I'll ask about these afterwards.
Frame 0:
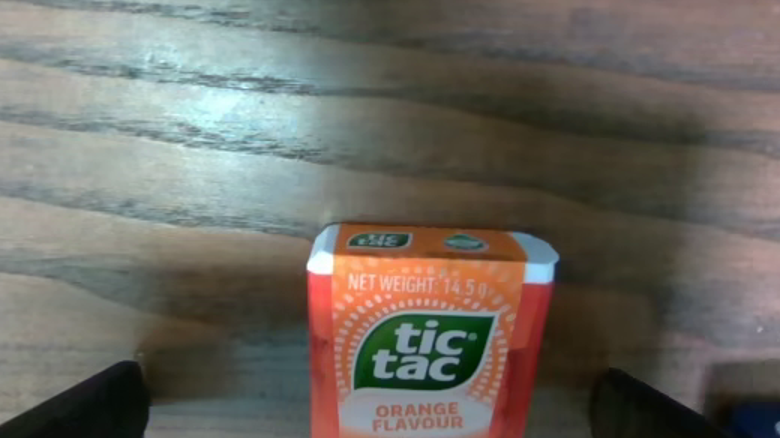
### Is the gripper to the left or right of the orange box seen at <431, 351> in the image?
left

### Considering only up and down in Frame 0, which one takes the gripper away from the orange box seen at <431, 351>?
down

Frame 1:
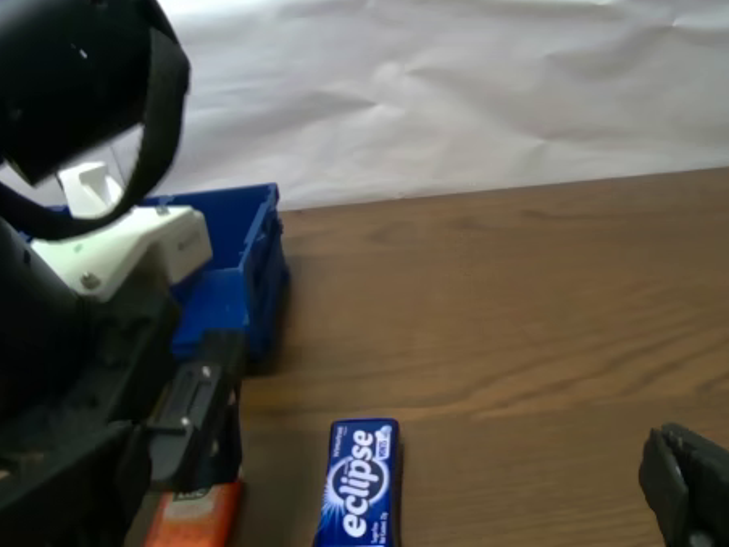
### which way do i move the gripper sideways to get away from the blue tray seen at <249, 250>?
right

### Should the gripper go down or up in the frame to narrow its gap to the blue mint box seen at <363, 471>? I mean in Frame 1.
down

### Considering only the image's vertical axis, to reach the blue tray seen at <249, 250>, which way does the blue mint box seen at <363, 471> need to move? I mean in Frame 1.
up

